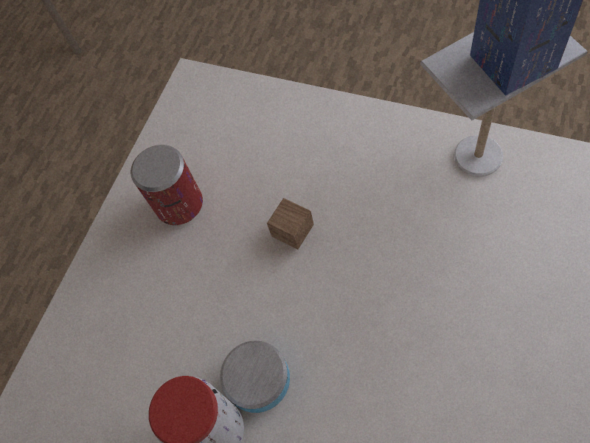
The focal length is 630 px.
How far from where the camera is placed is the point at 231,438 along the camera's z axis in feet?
2.41

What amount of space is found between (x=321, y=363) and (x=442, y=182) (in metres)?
0.31

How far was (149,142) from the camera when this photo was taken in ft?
3.31

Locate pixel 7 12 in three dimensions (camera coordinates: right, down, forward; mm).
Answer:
(-1110, -805, 2440)

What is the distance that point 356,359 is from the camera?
0.81 meters

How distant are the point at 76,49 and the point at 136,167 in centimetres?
162.6

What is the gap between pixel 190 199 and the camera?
0.90m

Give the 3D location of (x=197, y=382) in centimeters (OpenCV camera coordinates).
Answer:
(-10.5, 17.2, 67.6)

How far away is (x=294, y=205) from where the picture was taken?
87.2 centimetres

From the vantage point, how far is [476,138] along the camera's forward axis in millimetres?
926

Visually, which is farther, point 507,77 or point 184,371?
point 184,371

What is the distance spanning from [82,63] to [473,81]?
187.9cm

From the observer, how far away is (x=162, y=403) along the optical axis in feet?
2.20

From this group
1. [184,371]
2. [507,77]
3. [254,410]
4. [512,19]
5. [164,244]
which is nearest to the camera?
[512,19]

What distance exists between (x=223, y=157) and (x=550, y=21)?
51.6 cm

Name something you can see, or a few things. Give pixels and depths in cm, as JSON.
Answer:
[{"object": "can", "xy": [167, 184], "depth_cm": 83.7}, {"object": "jar", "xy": [194, 413], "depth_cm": 66.1}, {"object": "block", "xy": [290, 223], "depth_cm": 86.1}]

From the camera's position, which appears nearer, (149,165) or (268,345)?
(268,345)

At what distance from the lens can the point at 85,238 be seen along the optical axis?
942 millimetres
